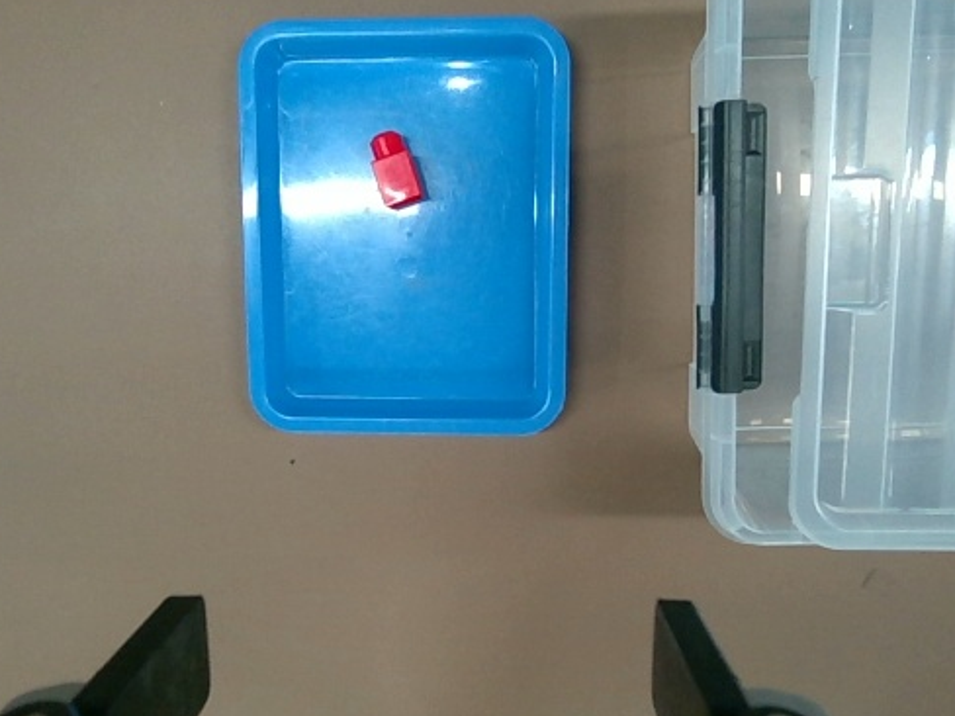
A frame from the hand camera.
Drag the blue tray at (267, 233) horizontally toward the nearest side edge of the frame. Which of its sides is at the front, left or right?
left
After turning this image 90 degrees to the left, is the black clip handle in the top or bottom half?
top
